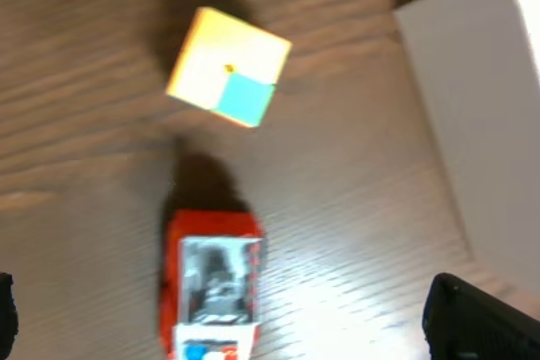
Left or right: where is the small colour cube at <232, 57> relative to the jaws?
right
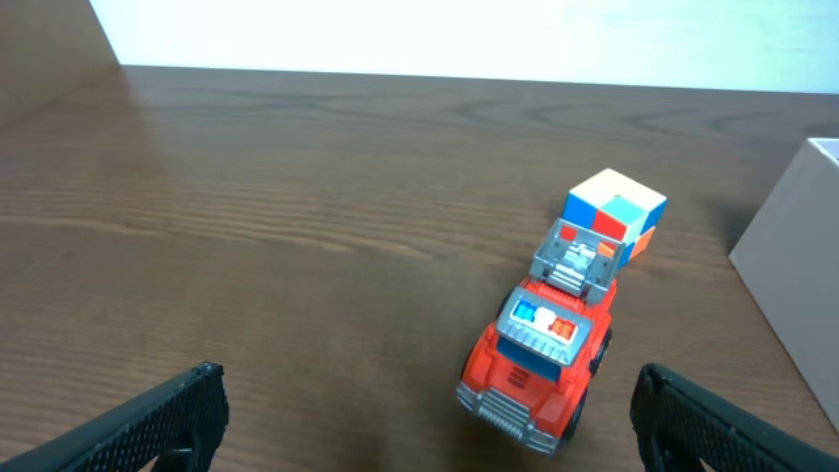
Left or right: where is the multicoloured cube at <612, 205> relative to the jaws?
right
